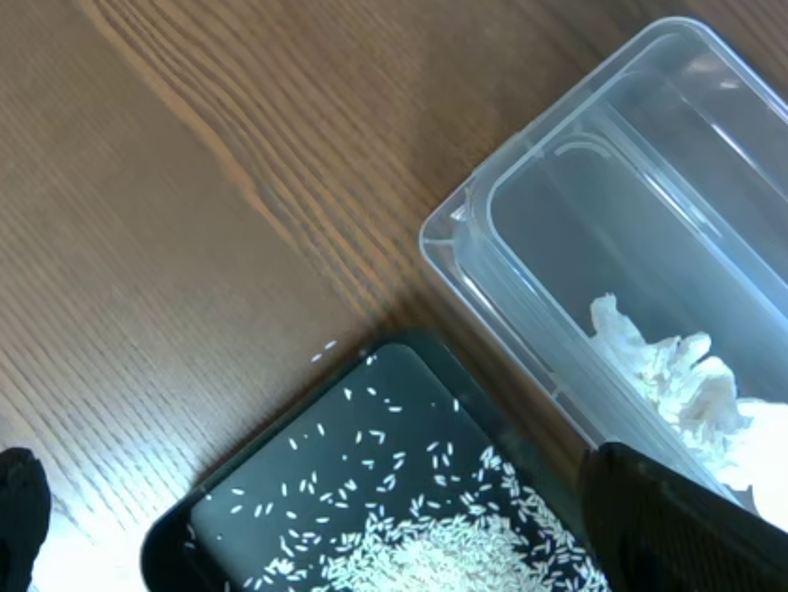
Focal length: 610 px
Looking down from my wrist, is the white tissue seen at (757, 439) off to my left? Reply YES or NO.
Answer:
NO
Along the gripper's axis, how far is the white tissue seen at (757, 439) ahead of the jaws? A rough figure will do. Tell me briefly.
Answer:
Roughly 159mm.
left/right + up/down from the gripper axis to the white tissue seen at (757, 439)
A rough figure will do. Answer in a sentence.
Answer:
It's 222mm to the right and 136mm down.
